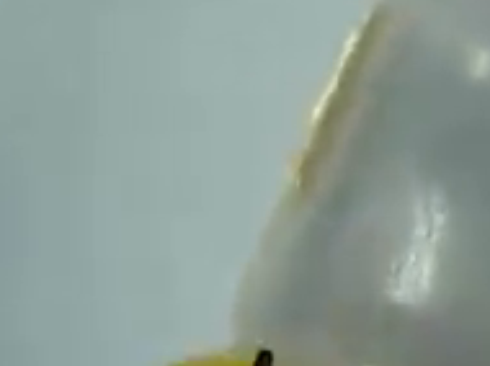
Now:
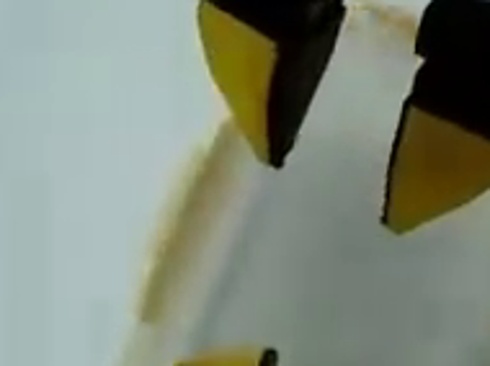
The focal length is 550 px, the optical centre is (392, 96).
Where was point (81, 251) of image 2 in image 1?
[189, 162]
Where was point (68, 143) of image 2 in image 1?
[173, 65]
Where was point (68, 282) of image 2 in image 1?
[176, 192]
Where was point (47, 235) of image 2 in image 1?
[154, 151]
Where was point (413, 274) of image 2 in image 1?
out of view
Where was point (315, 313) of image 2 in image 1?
[415, 209]
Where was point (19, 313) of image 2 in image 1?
[124, 225]
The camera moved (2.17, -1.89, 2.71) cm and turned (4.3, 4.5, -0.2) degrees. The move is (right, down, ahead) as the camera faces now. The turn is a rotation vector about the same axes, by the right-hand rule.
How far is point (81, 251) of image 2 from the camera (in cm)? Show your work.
Match in image 1: (189, 162)
Lens distortion: too large to triangulate
Estimated depth ~ 20.3 cm
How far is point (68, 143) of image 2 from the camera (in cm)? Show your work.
Match in image 1: (173, 65)
Lens distortion: too large to triangulate
Estimated depth ~ 22.6 cm
